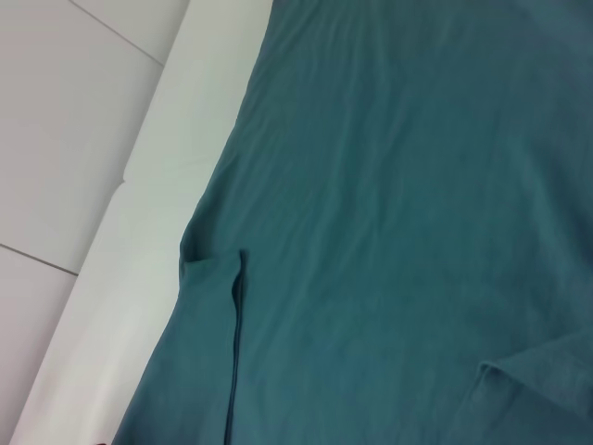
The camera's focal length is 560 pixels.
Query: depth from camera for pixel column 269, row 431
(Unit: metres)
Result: 0.423 metres.
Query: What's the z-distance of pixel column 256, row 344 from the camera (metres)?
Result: 0.477 metres or so.
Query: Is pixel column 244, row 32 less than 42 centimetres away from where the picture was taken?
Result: no
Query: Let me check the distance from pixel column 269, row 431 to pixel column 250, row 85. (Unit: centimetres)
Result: It comes to 41.5 centimetres.
